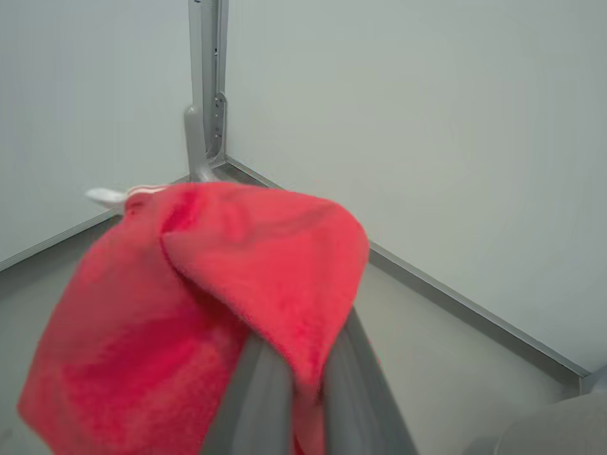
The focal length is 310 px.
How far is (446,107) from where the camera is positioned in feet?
1.61

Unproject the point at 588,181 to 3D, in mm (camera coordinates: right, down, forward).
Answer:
(406, -66, 434)

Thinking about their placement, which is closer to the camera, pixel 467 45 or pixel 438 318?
pixel 467 45

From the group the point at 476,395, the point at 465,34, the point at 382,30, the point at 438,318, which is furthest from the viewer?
the point at 438,318

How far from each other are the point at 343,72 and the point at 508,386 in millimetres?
670

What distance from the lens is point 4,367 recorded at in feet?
1.46

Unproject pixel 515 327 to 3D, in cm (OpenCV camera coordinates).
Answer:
(41.7, 19.6, 60.9)

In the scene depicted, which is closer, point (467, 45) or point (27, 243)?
point (467, 45)

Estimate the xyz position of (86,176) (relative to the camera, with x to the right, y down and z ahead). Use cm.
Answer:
(-37.7, -8.9, 52.3)

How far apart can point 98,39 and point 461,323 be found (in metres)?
0.85

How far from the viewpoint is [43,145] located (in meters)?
0.44

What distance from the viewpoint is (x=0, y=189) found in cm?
42.1

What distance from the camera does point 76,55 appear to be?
1.364ft

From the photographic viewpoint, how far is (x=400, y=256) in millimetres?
680

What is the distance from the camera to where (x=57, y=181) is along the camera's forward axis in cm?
48.7

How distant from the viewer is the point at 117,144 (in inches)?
21.26

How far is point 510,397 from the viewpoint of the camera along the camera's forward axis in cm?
57.9

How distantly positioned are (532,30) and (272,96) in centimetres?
45.4

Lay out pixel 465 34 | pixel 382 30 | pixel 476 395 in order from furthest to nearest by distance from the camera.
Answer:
pixel 476 395
pixel 382 30
pixel 465 34

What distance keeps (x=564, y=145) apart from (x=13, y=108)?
75.6cm

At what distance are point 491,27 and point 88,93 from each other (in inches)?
23.18

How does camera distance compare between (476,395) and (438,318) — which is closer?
(476,395)

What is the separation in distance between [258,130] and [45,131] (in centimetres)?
41.4
